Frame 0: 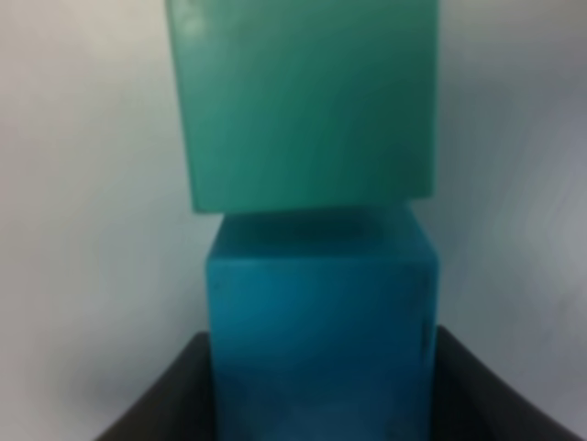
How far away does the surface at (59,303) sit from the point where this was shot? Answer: about 14.5 centimeters
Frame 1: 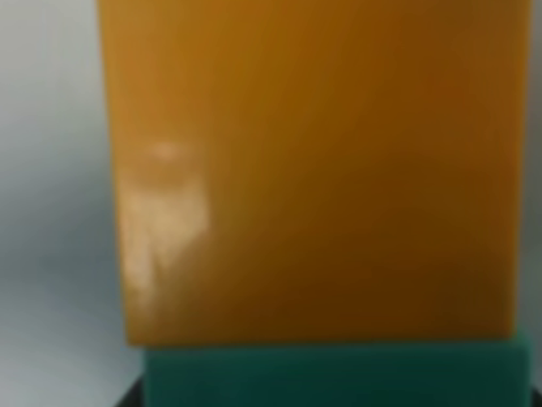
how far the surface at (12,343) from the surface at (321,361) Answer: about 6.9 centimeters
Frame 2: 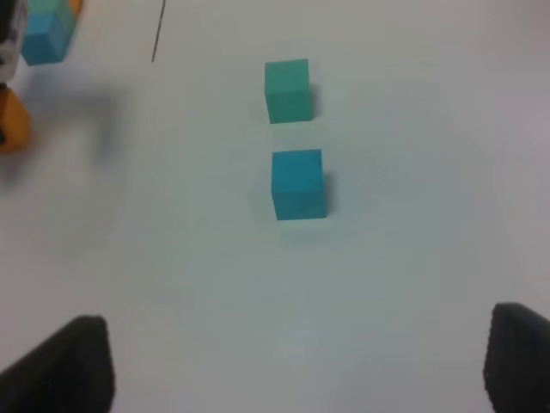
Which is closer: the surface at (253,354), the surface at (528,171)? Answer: the surface at (253,354)
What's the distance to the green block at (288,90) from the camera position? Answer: about 43.7 centimeters
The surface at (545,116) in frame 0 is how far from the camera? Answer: about 13.5 centimeters
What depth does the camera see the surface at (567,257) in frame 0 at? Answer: about 14.8 centimeters
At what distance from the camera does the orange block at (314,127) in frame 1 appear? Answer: about 8.7 centimeters
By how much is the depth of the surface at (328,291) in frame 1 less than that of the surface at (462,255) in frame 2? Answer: 28.6 centimeters
